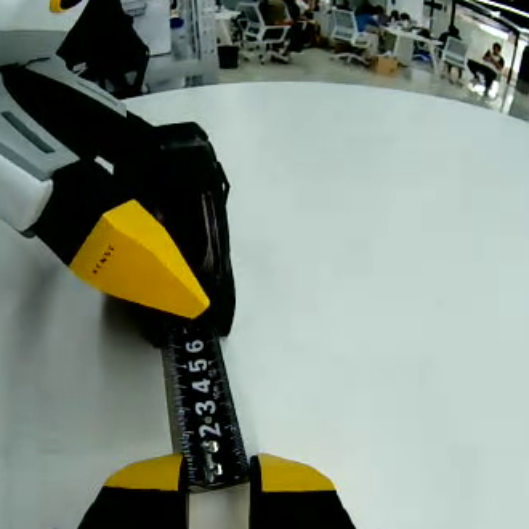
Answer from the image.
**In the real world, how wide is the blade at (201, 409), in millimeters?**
24 millimeters

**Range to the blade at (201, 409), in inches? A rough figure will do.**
5 inches

